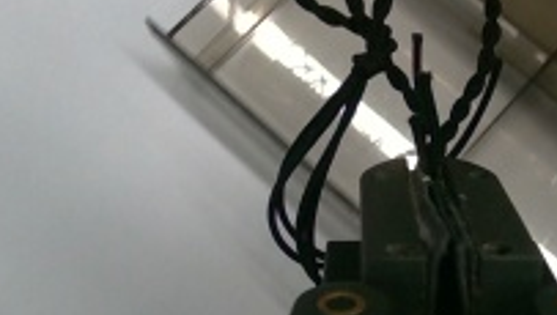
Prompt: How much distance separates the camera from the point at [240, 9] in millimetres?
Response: 184 millimetres

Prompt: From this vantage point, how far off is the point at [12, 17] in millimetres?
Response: 194 millimetres

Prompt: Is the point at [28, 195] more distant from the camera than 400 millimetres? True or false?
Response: false

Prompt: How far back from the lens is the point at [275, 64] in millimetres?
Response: 178 millimetres

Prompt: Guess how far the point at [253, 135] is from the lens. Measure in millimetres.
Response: 173 millimetres

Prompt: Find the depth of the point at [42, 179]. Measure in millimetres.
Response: 178 millimetres

